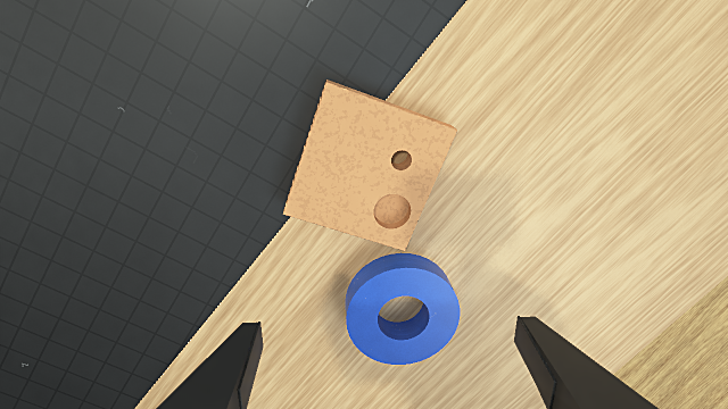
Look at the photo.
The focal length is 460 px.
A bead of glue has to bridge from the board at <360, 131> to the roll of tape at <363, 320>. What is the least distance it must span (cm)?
0.8
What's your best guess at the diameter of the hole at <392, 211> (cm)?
2.1
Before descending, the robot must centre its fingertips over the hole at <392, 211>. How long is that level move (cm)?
2.1
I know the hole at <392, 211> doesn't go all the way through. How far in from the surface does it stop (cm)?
0.8
